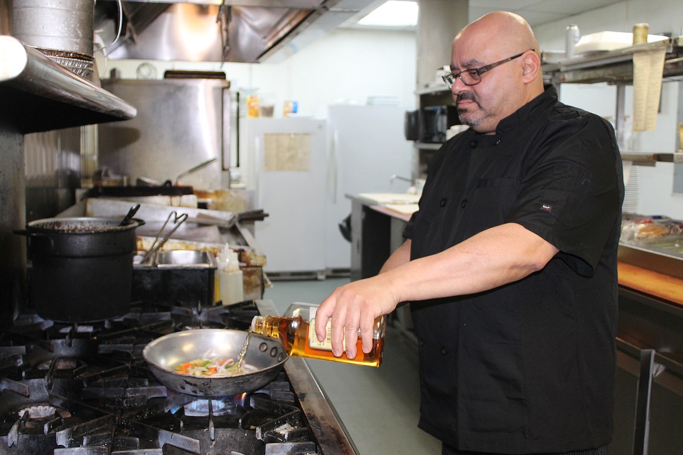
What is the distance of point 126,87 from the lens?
14.7 ft

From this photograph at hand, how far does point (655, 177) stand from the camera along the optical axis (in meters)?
6.12

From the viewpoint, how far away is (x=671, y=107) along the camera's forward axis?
594cm

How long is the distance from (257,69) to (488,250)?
7282 millimetres

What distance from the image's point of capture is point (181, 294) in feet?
6.91

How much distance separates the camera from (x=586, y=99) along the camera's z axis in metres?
7.30

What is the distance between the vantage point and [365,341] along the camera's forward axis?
3.12ft

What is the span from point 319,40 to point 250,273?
20.4 feet

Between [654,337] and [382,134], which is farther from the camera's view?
[382,134]

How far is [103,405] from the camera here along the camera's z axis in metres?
1.28

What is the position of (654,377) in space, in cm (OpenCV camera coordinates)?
(121, 58, 236)

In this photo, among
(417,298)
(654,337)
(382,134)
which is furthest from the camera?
(382,134)

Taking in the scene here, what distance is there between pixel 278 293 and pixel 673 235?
12.6 ft

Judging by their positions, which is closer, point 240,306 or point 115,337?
point 115,337

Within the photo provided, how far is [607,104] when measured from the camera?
6.99 metres

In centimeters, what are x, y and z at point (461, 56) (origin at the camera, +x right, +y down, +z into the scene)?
(33, -47, 167)

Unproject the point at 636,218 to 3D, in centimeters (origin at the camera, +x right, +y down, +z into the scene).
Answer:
(155, -5, 321)

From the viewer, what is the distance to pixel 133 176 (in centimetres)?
455

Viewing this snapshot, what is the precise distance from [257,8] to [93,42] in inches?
92.3

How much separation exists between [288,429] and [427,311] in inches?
27.1

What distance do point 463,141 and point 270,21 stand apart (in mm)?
2274

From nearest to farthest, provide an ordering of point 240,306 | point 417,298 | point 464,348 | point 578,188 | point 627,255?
point 417,298 < point 578,188 < point 464,348 < point 240,306 < point 627,255

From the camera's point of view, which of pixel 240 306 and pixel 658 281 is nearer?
pixel 240 306
